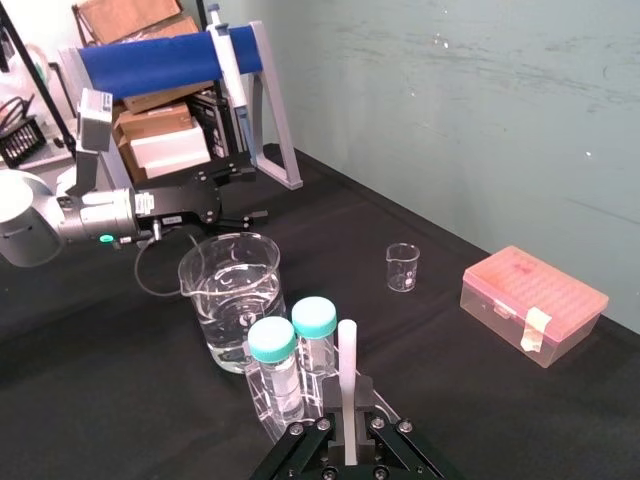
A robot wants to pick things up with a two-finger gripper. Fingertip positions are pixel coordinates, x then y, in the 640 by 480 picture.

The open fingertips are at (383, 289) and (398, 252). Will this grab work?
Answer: Yes

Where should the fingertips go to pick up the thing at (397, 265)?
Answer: [[377, 269], [426, 273]]

